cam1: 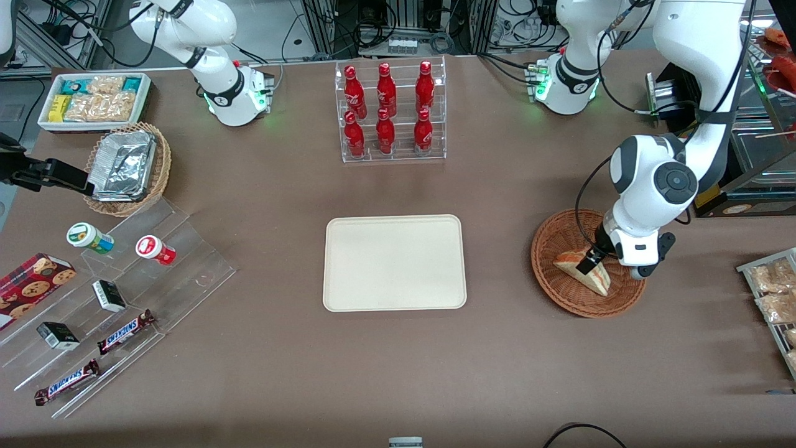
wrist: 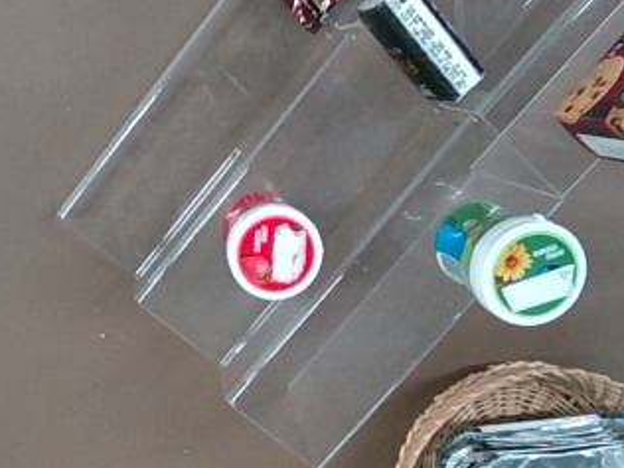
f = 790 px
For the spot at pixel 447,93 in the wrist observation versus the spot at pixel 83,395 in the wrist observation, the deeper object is the spot at pixel 83,395 in the wrist observation.
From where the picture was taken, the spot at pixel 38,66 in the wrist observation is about 54.4 cm away.
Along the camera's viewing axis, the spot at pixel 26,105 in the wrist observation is 54.8 cm out.
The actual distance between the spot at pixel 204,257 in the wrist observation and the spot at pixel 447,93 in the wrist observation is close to 22.1 cm.
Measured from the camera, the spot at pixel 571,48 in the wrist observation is 58.1 cm away.
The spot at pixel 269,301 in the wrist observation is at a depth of 57.7 cm.
